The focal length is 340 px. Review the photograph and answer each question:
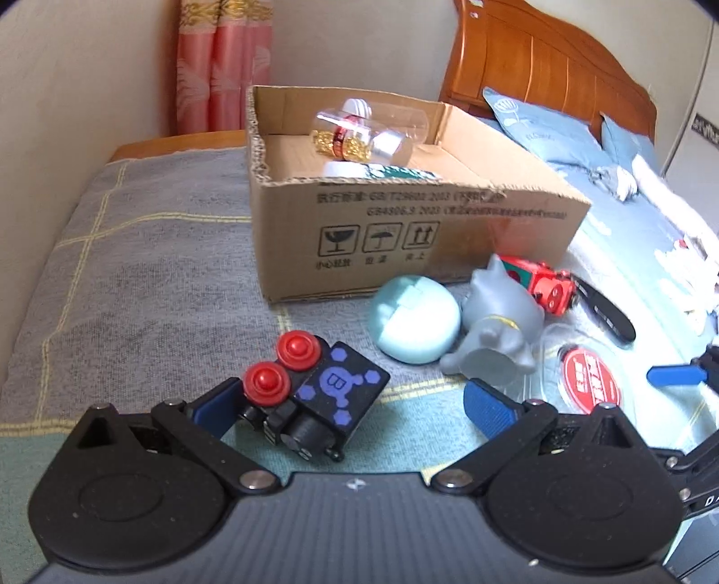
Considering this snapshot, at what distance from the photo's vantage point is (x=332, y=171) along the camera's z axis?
19.2 cm

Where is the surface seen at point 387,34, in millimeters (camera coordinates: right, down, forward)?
(124, -1037, 993)

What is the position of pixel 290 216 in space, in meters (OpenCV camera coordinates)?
(-0.029, -0.038, 0.146)

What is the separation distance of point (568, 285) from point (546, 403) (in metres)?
0.132

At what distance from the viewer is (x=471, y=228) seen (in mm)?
191

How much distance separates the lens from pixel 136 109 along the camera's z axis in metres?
0.353

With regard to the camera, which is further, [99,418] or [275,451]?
[275,451]

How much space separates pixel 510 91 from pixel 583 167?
0.437 metres

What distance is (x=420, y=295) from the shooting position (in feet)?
0.605

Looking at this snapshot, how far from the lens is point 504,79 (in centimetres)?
105.1

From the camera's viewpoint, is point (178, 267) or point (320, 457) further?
point (178, 267)

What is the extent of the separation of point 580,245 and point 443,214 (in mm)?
263

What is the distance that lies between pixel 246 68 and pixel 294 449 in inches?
27.68

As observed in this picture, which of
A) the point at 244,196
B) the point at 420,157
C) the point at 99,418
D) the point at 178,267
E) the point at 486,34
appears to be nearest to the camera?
the point at 99,418

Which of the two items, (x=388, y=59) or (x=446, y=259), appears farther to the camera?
(x=388, y=59)

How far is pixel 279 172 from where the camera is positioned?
26.6cm

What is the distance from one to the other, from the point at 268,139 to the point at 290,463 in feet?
1.034

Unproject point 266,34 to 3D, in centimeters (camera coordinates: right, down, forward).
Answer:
(-25.7, -77.0, 71.3)

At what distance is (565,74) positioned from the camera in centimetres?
107.7

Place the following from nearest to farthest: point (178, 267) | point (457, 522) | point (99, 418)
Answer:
point (457, 522), point (99, 418), point (178, 267)

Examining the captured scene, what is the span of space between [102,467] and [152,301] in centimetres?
14.5

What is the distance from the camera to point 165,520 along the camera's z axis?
0.040m

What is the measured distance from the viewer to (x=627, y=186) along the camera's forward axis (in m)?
0.857
